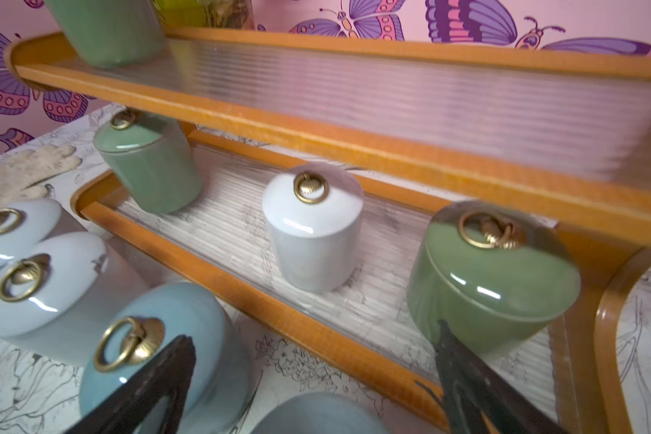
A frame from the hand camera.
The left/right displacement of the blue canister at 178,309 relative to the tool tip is 7.9 centimeters to the left.
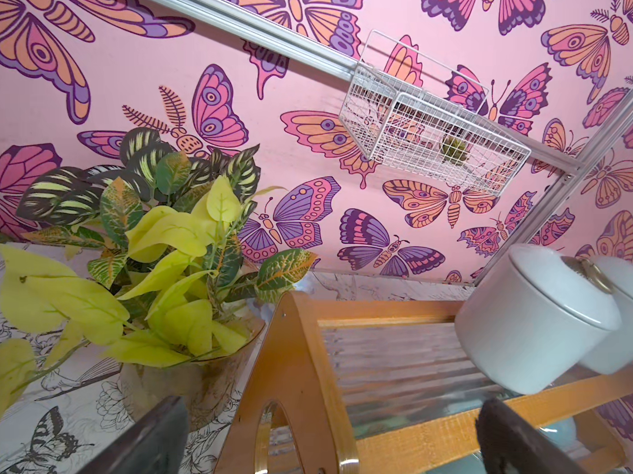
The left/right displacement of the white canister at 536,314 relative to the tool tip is 12.3 centimeters to the right.
